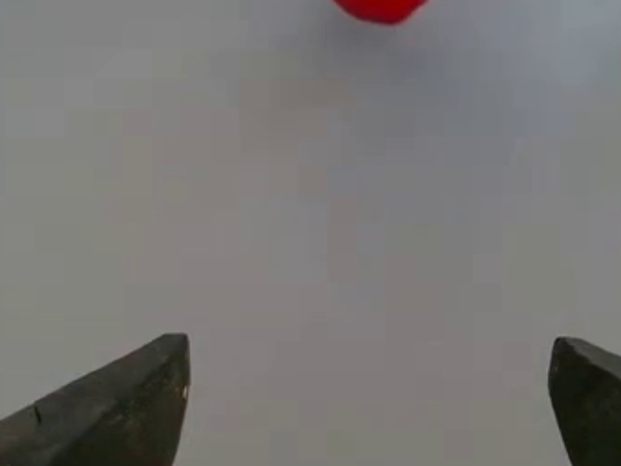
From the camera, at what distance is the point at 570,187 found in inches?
14.06

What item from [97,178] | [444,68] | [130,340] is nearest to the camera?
[130,340]

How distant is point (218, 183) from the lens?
30.9 cm

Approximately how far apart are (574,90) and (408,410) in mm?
251

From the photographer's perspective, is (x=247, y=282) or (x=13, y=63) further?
(x=13, y=63)

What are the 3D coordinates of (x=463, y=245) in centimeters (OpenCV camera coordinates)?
(8.2, 0.7, 32.2)

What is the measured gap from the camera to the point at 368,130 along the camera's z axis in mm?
346

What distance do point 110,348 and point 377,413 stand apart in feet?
0.408

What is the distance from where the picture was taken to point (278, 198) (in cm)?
31.2

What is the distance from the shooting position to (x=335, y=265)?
11.83 inches

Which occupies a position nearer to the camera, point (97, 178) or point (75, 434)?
point (75, 434)

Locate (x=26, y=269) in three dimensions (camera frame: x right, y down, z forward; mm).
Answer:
(-130, 17, 268)

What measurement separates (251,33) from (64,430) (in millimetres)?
325

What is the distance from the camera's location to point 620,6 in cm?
44.9

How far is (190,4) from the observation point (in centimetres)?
36.4

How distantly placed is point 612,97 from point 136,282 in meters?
0.330

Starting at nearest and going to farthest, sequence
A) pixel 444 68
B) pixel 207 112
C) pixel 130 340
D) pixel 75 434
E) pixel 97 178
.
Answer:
pixel 75 434, pixel 130 340, pixel 97 178, pixel 207 112, pixel 444 68

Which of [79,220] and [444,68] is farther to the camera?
[444,68]

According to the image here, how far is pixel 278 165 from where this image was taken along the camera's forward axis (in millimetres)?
322

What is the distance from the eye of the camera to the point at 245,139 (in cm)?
32.6

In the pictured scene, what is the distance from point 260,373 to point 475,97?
0.731ft

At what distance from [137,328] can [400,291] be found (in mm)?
130

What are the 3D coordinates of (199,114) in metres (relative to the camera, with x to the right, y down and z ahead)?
(-0.061, -0.065, 0.328)
